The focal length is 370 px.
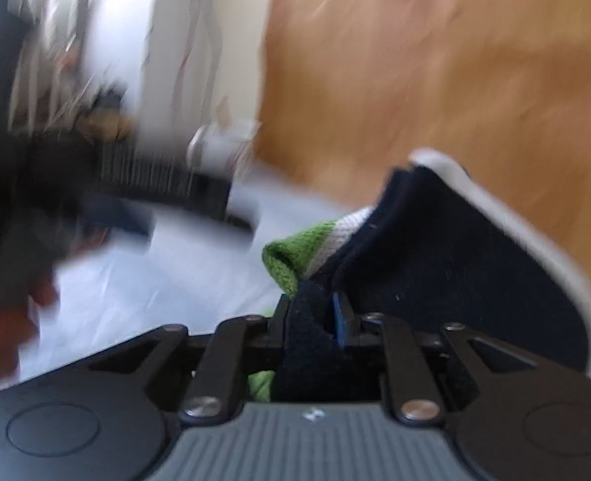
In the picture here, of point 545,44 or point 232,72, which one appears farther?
point 232,72

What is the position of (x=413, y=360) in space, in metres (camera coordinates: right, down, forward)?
(0.025, 0.026, 0.074)

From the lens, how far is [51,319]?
0.861 feet

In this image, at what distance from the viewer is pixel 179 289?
0.350m

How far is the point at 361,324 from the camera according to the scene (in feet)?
0.339

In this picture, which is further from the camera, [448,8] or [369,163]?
[369,163]

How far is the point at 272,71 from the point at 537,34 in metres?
0.439

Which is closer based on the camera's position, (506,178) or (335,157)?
(506,178)

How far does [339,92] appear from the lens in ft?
1.732

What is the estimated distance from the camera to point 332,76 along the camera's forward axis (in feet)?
1.731

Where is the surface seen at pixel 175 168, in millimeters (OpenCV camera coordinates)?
(-50, -29, 143)

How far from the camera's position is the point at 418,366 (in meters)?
0.070

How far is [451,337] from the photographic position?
8.2 centimetres

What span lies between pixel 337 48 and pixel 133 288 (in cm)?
44.7

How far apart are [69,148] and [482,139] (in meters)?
0.458

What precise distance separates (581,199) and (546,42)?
0.209 meters

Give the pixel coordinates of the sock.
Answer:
[443, 271]

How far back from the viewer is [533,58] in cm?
34.6
